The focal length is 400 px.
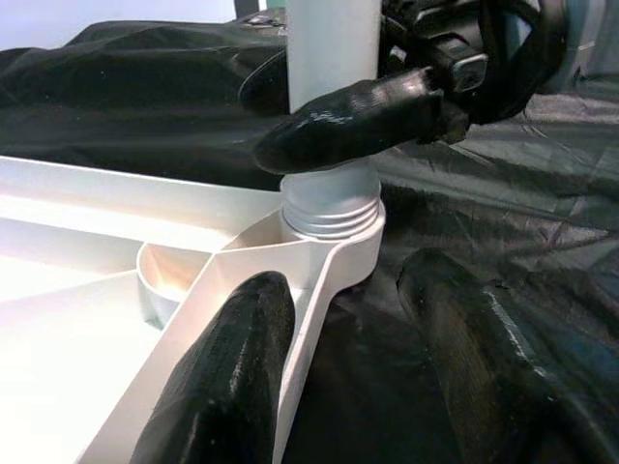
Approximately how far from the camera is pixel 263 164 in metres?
0.158

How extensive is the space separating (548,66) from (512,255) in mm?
108

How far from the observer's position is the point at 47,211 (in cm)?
24.4

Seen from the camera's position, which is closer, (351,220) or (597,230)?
(351,220)

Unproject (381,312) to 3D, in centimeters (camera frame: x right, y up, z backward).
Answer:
(3.3, -3.7, -18.6)

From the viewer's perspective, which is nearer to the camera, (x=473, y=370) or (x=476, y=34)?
(x=473, y=370)

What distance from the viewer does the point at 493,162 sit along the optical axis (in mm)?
291

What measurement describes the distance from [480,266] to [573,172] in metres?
0.133

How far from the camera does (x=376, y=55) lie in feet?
0.527

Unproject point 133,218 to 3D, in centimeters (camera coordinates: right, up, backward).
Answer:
(-10.8, 0.9, -23.8)

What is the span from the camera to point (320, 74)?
0.158m

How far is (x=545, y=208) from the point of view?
0.824ft

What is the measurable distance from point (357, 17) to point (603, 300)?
179 mm

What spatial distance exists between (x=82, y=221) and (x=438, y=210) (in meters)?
0.218

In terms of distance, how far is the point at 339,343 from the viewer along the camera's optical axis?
17.3cm

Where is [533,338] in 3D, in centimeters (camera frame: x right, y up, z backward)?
(3.4, -1.6, -6.1)

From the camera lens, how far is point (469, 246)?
22.5 cm

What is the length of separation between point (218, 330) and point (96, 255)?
16.7 centimetres

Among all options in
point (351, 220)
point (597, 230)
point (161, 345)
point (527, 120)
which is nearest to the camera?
point (161, 345)

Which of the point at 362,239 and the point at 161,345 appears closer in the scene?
the point at 161,345

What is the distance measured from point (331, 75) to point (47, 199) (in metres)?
0.203

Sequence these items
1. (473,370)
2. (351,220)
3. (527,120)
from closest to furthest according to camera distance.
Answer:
(473,370), (351,220), (527,120)

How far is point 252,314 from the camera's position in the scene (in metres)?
0.075
